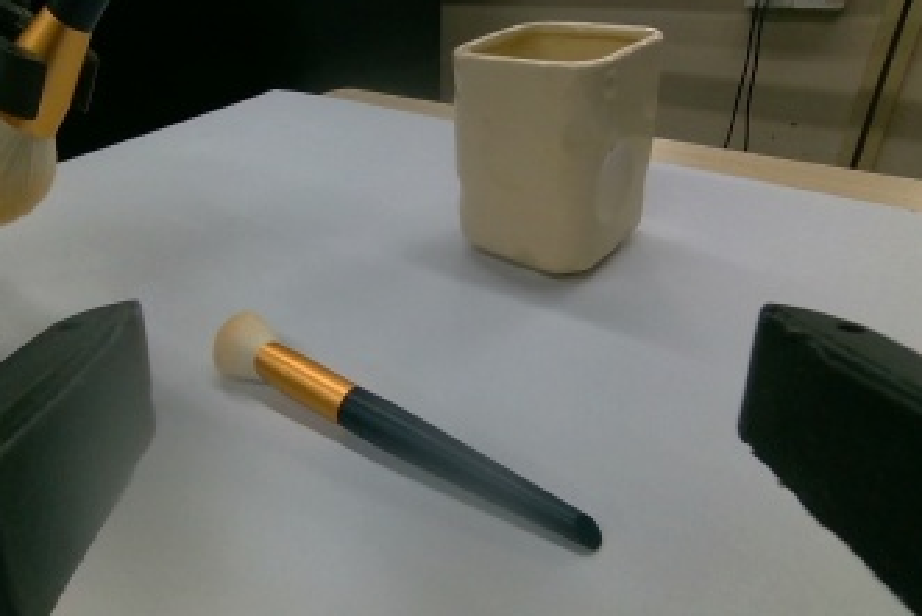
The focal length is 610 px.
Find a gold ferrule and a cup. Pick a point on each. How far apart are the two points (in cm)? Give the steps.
Gold ferrule: pixel (288, 372), depth ≈ 24.4 cm
Cup: pixel (555, 79), depth ≈ 25.5 cm
Offset across the image ≈ 16.5 cm
Depth offset = 25.5 - 24.4 = 1.1 cm
Straight-line distance = √(offset across the image² + depth offset²) = √(16.5² + 1.1²) = 16.5 cm
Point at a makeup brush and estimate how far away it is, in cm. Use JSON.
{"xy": [252, 358], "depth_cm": 25.1}
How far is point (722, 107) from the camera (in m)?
1.354
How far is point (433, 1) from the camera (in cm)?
138.9
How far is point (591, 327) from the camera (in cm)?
27.6
